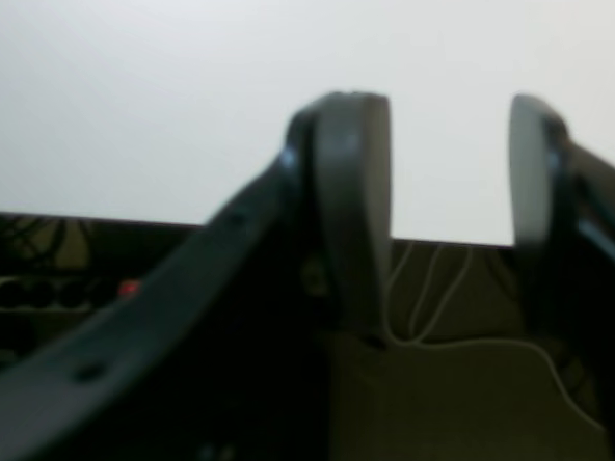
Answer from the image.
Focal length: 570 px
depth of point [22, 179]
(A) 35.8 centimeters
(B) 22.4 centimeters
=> B
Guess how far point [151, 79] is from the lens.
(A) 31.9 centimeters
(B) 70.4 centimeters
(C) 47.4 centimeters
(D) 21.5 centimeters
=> D
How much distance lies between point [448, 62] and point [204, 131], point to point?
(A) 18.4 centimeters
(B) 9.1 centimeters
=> B
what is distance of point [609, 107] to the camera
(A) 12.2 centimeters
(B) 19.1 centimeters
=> B
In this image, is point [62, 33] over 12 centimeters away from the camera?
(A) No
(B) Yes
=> B
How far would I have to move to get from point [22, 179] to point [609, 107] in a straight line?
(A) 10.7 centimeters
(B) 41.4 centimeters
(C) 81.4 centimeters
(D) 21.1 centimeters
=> D
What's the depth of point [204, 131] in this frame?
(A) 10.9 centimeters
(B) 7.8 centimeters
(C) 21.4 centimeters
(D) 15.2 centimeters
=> C
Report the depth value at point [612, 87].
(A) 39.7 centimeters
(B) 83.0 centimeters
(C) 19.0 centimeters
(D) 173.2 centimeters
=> C
